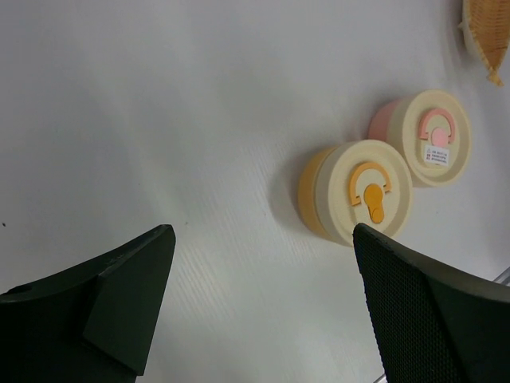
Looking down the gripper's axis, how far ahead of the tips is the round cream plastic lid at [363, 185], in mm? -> 129 mm
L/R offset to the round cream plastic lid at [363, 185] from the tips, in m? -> right by 0.104 m
